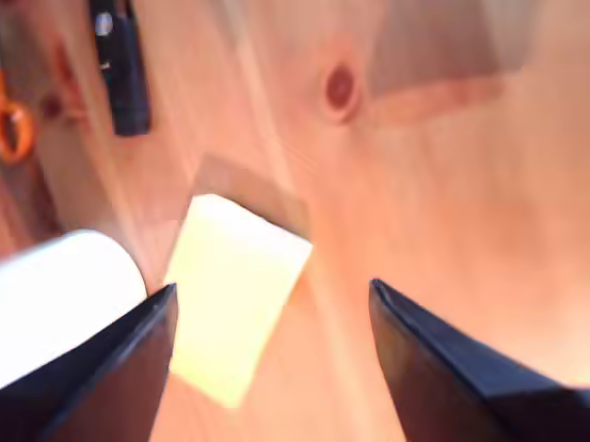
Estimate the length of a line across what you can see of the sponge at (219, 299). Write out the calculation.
Physical size ≈ 5.6 cm
Edge pixels: (165, 275), (274, 325)
Size in pixels = sqrt((274 - 165)^2 + (325 - 275)^2) = 120 px
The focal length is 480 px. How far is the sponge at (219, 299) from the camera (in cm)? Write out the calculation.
Distance = focal length * physical size / size in pixels = 480 * 5.6 / 120 = 22.4 cm
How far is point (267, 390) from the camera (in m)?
0.247
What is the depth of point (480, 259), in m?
0.187
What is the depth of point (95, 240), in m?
0.264
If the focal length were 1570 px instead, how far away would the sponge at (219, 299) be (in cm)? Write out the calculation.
Distance = focal length * physical size / size in pixels = 1570 * 5.6 / 120 = 73.3 cm
